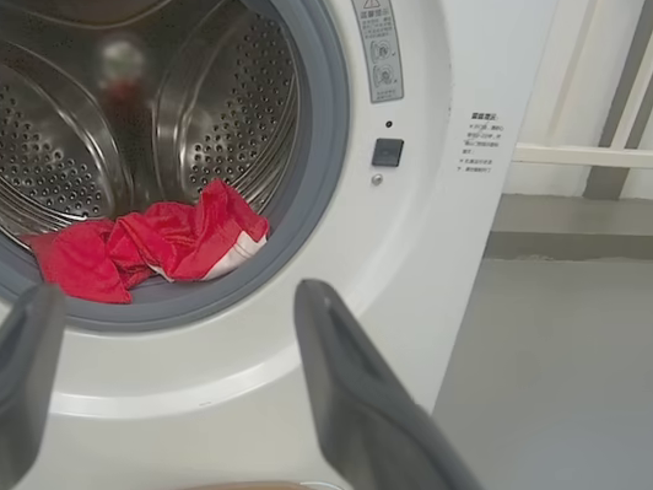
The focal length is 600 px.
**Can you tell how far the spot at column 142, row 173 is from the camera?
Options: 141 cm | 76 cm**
76 cm

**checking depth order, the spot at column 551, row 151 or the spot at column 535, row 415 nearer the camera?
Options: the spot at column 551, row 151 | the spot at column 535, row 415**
the spot at column 535, row 415

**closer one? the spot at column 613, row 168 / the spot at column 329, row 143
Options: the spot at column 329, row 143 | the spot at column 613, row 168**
the spot at column 329, row 143

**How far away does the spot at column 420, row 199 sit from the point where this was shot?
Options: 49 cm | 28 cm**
49 cm

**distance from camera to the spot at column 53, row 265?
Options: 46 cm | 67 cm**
46 cm

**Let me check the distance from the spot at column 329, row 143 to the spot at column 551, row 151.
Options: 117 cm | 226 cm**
117 cm

